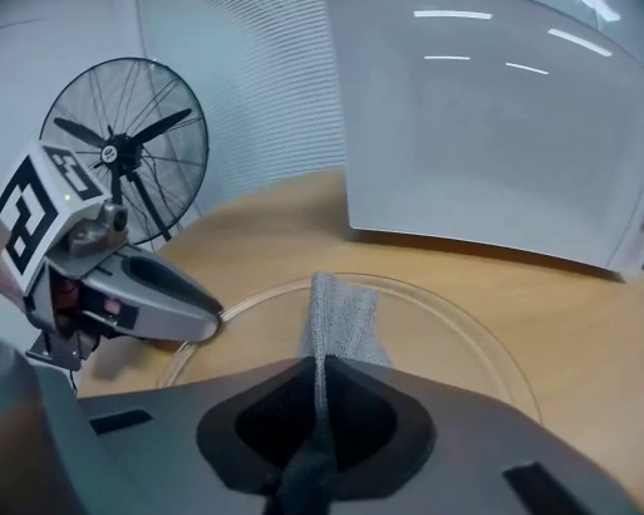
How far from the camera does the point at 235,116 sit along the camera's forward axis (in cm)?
70.1

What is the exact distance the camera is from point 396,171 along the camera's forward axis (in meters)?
0.17

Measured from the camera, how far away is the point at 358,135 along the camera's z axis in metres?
0.16

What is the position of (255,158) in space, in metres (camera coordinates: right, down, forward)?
(-0.308, -0.462, 0.806)

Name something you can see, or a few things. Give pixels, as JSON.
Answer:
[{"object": "glass turntable plate", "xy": [456, 347]}]

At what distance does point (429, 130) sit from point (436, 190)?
5.5 centimetres

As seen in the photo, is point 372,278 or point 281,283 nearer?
point 372,278

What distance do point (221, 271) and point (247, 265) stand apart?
38mm

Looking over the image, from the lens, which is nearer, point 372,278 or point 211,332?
point 211,332

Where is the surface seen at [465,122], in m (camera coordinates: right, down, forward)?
(0.117, -0.112, 0.116)

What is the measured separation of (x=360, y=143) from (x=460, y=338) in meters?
0.18

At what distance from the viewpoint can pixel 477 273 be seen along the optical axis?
0.542 feet

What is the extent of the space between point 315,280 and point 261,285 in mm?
92

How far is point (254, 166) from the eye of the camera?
83.0cm

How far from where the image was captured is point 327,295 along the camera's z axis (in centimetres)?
12.6

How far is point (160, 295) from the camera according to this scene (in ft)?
0.36

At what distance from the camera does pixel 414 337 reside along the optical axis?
4.81 inches

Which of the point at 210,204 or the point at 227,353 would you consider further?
the point at 210,204
